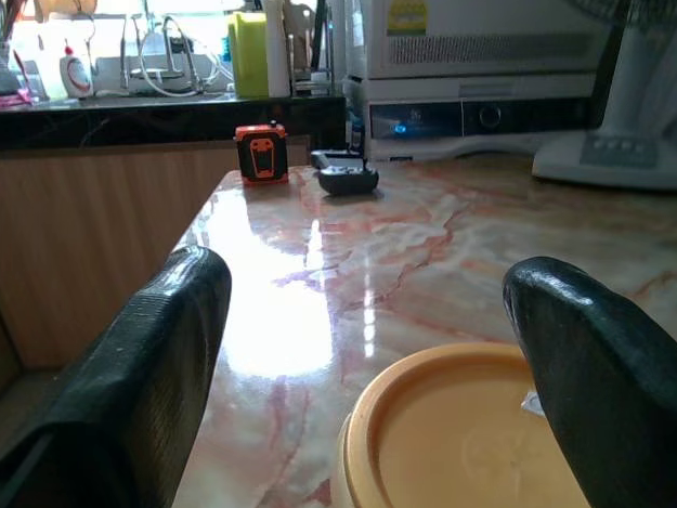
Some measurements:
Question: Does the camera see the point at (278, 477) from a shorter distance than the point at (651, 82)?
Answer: yes

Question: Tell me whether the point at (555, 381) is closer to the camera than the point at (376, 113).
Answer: yes

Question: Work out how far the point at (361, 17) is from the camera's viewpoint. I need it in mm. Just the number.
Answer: 949

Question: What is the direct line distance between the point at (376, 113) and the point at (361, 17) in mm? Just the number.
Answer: 201

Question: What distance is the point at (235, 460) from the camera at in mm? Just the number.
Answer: 226

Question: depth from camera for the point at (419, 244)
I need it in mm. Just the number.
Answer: 471

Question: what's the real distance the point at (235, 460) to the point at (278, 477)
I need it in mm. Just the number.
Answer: 26

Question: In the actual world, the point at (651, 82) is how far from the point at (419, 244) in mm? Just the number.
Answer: 516

